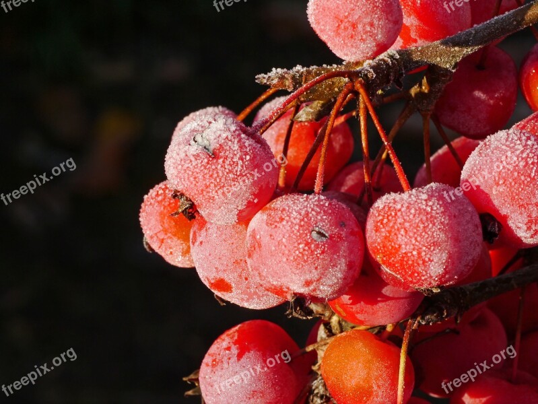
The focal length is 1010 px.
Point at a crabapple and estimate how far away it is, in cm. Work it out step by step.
Position in the image: (423, 237)
Opposite edges: (365, 234), (481, 240)
Size in the image = √((481 - 365)² + (240 - 234)²) = 116 px
Physical size ≈ 1.9 cm
Depth = focal length × physical size / size in the image = 1010 × 1.9 / 116 = 16.5 cm
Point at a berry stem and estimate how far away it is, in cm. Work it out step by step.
Position in the image: (327, 135)
Opposite edges: (314, 190), (347, 83)
Size in the image = √((347 - 314)² + (190 - 83)²) = 112 px
Physical size ≈ 2.0 cm
Depth = focal length × physical size / size in the image = 1010 × 2.0 / 112 = 18.0 cm
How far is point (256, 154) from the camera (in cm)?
17.2
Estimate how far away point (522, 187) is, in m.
0.172
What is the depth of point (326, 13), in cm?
18.7
